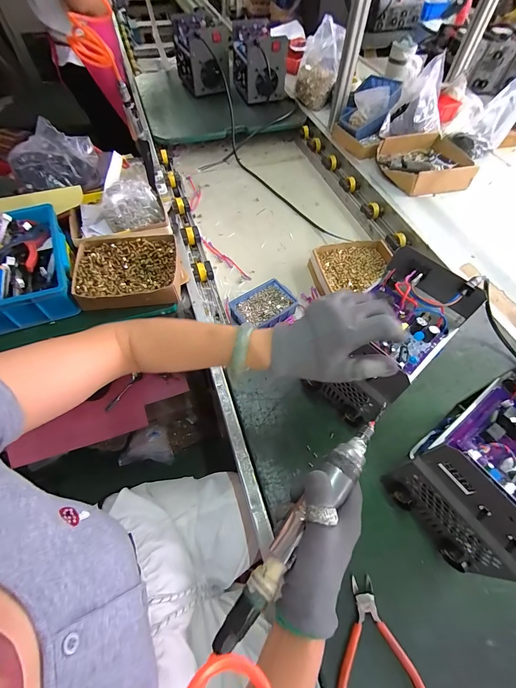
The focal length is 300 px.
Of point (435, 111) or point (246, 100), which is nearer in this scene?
point (435, 111)

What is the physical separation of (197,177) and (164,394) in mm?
779

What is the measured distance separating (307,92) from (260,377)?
1.23m

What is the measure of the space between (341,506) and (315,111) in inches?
55.81

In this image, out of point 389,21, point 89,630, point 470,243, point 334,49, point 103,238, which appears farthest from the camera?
point 389,21

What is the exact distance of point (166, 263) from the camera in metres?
0.69

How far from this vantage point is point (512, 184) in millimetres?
955

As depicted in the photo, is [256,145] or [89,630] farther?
[256,145]

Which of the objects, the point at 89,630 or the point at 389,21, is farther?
the point at 389,21

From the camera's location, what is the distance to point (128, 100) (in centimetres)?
83.2

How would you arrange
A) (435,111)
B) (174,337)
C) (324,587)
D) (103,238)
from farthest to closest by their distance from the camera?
(435,111) → (103,238) → (174,337) → (324,587)

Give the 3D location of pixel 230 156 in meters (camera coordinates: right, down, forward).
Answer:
(-0.104, -0.716, 1.153)

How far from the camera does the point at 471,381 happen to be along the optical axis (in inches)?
23.13

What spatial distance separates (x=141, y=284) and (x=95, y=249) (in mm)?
149

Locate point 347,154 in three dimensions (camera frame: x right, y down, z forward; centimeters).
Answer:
(31.0, -65.4, 104.4)

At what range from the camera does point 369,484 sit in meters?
0.48

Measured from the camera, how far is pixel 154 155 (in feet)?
3.22

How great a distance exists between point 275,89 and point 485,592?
5.044ft

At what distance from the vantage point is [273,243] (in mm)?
905

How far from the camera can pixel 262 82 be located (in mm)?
1147

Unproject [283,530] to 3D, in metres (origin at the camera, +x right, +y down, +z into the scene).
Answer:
(0.026, 0.193, 0.314)

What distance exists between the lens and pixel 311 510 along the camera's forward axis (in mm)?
295

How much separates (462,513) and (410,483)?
0.227 feet
